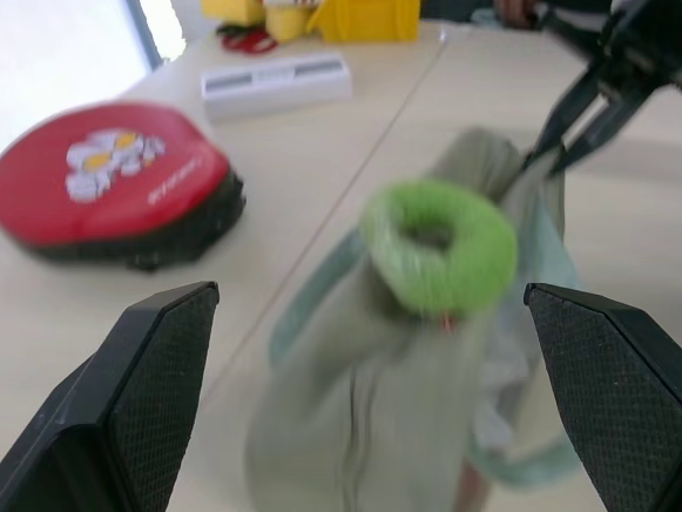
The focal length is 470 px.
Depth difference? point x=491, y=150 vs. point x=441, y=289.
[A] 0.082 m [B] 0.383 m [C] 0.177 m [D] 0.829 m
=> [A] 0.082 m
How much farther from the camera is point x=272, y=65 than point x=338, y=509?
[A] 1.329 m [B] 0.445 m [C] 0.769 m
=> [B] 0.445 m
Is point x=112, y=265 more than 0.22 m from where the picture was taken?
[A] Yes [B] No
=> [A] Yes
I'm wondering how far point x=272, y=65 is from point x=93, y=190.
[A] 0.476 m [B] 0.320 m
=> [B] 0.320 m
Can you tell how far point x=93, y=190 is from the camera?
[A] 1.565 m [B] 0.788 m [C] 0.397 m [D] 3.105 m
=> [C] 0.397 m
